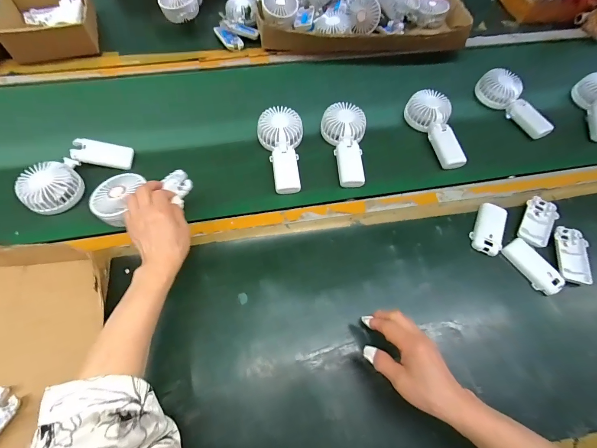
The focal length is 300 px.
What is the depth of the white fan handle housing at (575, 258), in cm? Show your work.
Edge pixels: (569, 228), (575, 283)
Real size: about 9.2 cm
Size in the image = sqrt((575 - 569)^2 + (283 - 228)^2) = 55 px
Depth = focal length * real size / size in the image = 300 * 9.2 / 55 = 50.2 cm
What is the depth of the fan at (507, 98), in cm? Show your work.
Edge pixels: (481, 77), (554, 128)
Real size: about 19.2 cm
Size in the image = sqrt((554 - 481)^2 + (128 - 77)^2) = 89 px
Depth = focal length * real size / size in the image = 300 * 19.2 / 89 = 64.7 cm
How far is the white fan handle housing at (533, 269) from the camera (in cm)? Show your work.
Edge pixels: (509, 243), (558, 292)
Real size: about 11.1 cm
Size in the image = sqrt((558 - 509)^2 + (292 - 243)^2) = 69 px
Depth = focal length * real size / size in the image = 300 * 11.1 / 69 = 48.3 cm
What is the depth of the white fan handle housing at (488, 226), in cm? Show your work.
Edge pixels: (498, 205), (480, 252)
Real size: about 8.3 cm
Size in the image = sqrt((498 - 480)^2 + (252 - 205)^2) = 50 px
Depth = focal length * real size / size in the image = 300 * 8.3 / 50 = 49.8 cm
